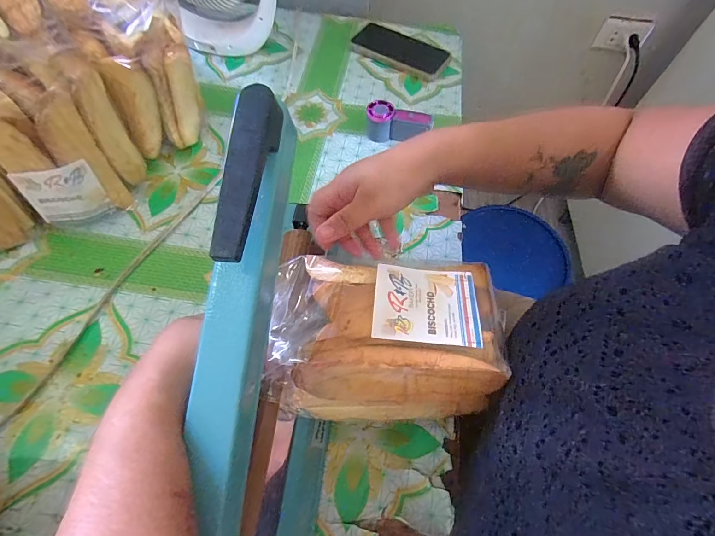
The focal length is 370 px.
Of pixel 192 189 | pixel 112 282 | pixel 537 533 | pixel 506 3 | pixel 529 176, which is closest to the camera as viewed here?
pixel 537 533

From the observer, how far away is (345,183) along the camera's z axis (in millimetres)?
291

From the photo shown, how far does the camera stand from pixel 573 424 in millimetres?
188

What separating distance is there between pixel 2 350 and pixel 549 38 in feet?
4.17

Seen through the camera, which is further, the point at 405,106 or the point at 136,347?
the point at 405,106

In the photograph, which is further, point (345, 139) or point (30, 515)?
point (345, 139)

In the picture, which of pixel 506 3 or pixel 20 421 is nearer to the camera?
pixel 20 421

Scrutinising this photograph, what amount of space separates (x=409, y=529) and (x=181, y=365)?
0.774 ft

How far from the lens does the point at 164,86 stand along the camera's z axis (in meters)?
0.44

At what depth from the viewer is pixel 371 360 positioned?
248mm

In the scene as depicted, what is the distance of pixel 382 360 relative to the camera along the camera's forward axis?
249mm

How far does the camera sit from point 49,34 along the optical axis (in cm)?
39.3

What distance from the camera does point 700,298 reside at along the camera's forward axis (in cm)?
17.3

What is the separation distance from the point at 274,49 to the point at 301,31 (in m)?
0.07

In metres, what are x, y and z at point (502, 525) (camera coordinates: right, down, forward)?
(0.078, 0.138, 0.193)

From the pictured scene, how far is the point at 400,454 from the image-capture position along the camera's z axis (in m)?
0.34

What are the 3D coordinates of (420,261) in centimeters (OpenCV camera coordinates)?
(7.7, -0.8, 43.9)

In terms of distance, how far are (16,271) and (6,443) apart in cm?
18.4

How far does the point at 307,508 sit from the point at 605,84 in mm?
1220

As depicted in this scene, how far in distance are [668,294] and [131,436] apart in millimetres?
281

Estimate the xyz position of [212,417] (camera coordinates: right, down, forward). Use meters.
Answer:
(-0.079, 0.082, 0.208)

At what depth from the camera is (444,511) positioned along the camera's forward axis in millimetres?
314

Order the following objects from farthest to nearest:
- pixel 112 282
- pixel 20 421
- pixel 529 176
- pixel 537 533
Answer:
pixel 112 282 > pixel 20 421 > pixel 529 176 > pixel 537 533
